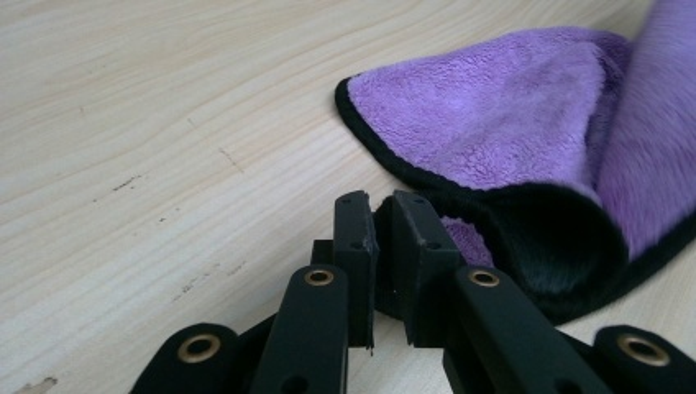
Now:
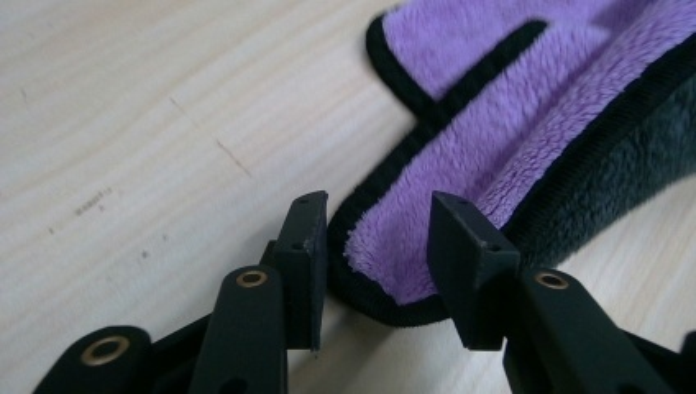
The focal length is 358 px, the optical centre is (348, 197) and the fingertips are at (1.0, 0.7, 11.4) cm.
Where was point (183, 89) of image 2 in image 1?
[197, 113]
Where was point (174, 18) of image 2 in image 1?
[194, 66]
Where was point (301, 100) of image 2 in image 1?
[283, 126]
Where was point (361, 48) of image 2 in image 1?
[331, 99]
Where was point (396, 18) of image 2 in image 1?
[357, 81]
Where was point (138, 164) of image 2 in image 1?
[161, 160]
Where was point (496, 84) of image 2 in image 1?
[430, 130]
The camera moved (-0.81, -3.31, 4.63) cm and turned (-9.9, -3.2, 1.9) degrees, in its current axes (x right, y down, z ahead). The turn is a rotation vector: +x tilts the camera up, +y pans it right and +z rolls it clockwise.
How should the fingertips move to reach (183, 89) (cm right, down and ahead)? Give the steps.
Match in image 1: (197, 113)
Lens distortion: small
Corrected for the turn = (197, 113) rotated by (9.9, 3.2, -1.9) degrees = (209, 52)
Disparity in y = 52 - 89 = -37 px
Pixels from centre = 52 - 197 = -145 px
Depth = (focal length × move down - pixels from centre × move ahead) / disparity = (358 × (-3.31) - (-145) × 4.63) / (-37) = (-1184.98 - (-671.35)) / (-37) = -513.63 / (-37) = 13.9 cm
Right of the camera = (x - centre x) × depth / focal length = (183 - 348) × 13.9 / 358 = -6.4 cm
Down from the camera = (y - centre y) × depth / focal length = (89 - 197) × 13.9 / 358 = -4.2 cm
Offset = (right, down, depth) - fingertips = (-6.4, -4.2, 13.9) - (1.0, 0.7, 11.4) = (-7.4, -4.9, 2.5) cm
Between the fingers? no
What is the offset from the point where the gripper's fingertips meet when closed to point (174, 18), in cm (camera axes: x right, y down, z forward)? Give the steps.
Match in image 1: (194, 66)
Lens distortion: small
Corrected for the turn = (194, 66) rotated by (9.9, 3.2, -1.9) degrees = (200, 0)
Disparity in x = 200 - 174 = 26 px
Pixels from centre = 200 - 348 = -148 px
Depth = (focal length × move right - pixels from centre × move ahead) / disparity = (358 × (-0.81) - (-148) × 4.63) / 26 = (-289.98 - (-685.24)) / 26 = 395.26 / 26 = 15.2 cm
Right of the camera ≈ -7.5 cm
Down from the camera ≈ -7.7 cm
Offset = (right, down, depth) - fingertips = (-7.5, -7.7, 15.2) - (1.0, 0.7, 11.4) = (-8.5, -8.4, 3.8) cm
Between the fingers? no
